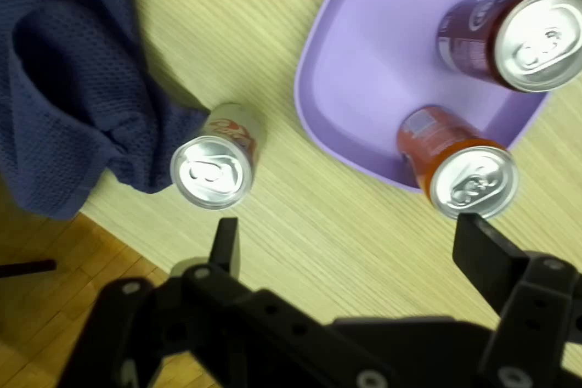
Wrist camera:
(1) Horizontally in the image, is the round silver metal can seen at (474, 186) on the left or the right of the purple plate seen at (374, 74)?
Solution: right
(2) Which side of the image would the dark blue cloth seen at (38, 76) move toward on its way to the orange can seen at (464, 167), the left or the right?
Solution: right
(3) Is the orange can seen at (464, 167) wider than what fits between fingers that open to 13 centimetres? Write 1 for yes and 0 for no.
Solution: 0
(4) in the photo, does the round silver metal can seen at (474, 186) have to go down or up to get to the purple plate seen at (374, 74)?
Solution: up
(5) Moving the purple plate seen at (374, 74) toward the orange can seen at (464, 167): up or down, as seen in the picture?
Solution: down
